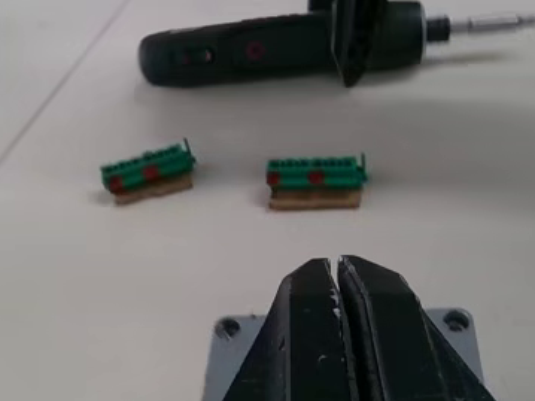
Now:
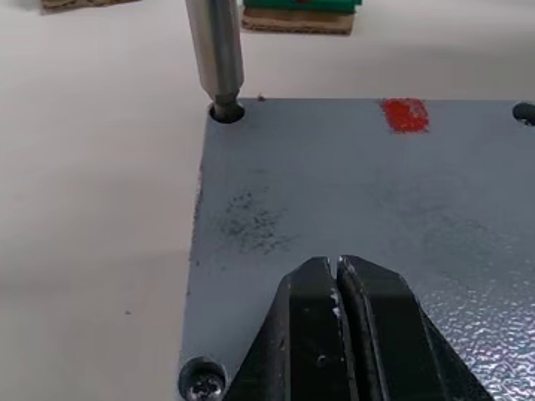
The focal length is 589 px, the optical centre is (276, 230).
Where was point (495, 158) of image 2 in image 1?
hidden
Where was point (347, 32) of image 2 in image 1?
[356, 205]
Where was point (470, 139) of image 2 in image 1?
hidden
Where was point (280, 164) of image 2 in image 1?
hidden
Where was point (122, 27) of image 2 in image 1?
[176, 214]
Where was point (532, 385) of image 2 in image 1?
out of view
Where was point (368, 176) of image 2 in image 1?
hidden
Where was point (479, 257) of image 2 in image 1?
out of view
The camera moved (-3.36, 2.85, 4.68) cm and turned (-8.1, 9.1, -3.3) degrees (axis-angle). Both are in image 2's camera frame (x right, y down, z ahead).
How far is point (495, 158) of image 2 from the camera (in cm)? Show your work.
Same point in image 1: hidden, so can't triangulate
Estimated depth: about 12.2 cm
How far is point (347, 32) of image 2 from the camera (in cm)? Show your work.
Same point in image 1: (356, 205)
Lens distortion: small
With the camera's turn undone = (356, 205) rotated by (8.1, -9.1, 3.3) degrees = (266, 123)
Disparity in y = 123 - 32 = 91 px
Pixels from centre = 123 - 230 = -107 px
Depth = (focal length * move down - pixels from centre * move ahead) / disparity = (589 * 2.85 - (-107) * 4.68) / 91 = (1678.65 - (-500.76)) / 91 = 2179.41 / 91 = 23.9 cm
